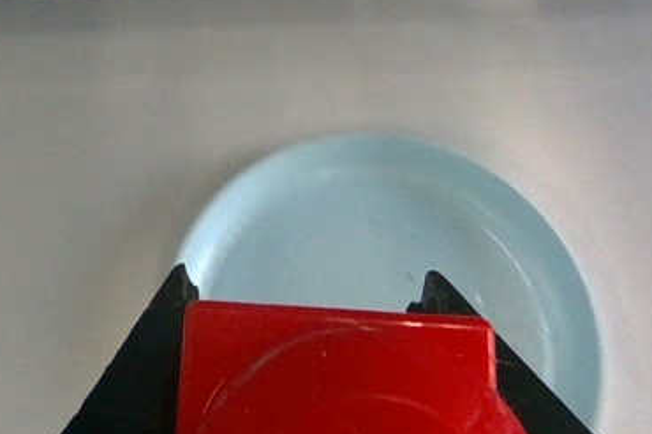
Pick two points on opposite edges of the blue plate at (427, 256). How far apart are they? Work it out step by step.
Physical size ≈ 17.0 cm
Edge pixels: (223, 189), (591, 311)
Apparent size = √((591 − 223)² + (311 − 189)²) = 388 px
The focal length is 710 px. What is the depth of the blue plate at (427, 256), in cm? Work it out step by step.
Distance from the camera = focal length × physical size ÷ apparent size = 710 × 17.0 ÷ 388 = 31.1 cm
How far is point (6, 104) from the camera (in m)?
0.393
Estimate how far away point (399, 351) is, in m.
0.065
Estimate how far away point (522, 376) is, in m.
0.072
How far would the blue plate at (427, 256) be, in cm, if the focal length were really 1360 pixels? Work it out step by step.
Distance from the camera = focal length × physical size ÷ apparent size = 1360 × 17.0 ÷ 388 = 59.6 cm
